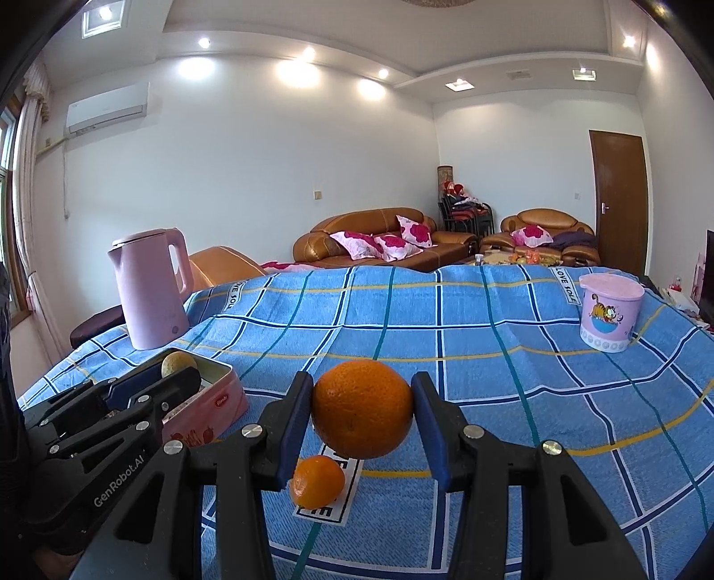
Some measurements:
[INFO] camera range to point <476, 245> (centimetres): 329
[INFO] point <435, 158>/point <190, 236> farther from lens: point <435, 158>
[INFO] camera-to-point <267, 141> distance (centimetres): 222
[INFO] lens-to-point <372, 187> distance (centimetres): 322
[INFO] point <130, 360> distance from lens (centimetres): 36
